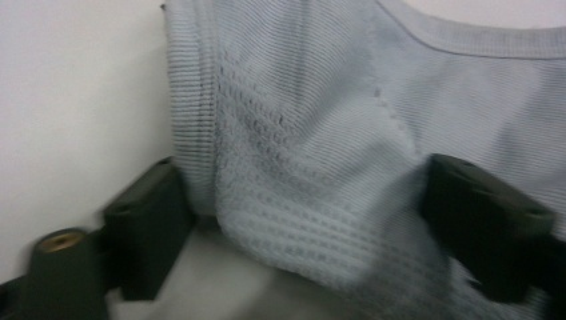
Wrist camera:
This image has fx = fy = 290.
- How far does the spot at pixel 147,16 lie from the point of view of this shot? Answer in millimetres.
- That's 136 mm.
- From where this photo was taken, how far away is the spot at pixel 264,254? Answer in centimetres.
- Its depth is about 7.8 cm.
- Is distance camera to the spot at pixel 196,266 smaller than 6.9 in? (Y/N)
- Y
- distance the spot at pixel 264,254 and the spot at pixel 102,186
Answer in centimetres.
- Best guess: 6.3 cm.
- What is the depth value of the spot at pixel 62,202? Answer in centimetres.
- Its depth is about 9.3 cm.
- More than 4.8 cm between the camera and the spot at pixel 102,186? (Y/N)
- Y
